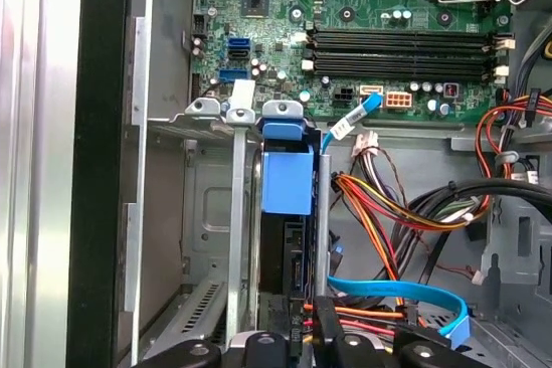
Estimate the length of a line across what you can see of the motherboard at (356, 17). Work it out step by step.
True size ≈ 24.2 cm
Edges: (194, 16), (509, 18)
Size in pixels = √((509 - 194)² + (18 - 16)²) = 315 px
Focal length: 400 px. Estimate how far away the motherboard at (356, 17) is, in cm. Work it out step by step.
Distance = focal length × true size / size in pixels = 400 × 24.2 / 315 = 30.7 cm
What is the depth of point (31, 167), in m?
0.341
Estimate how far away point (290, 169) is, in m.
0.170
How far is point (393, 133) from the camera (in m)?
0.317
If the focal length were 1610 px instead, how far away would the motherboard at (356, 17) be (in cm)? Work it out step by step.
Distance = focal length × true size / size in pixels = 1610 × 24.2 / 315 = 123.7 cm
